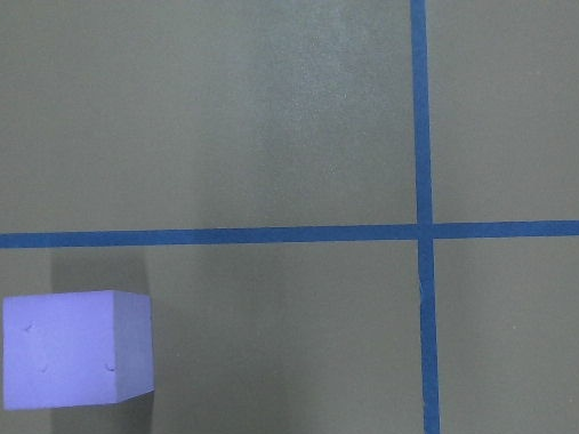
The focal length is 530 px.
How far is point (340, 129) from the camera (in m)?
0.36
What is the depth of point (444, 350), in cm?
34.2
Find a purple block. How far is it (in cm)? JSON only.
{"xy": [78, 348], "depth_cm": 28.6}
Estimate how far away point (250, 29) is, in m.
0.37
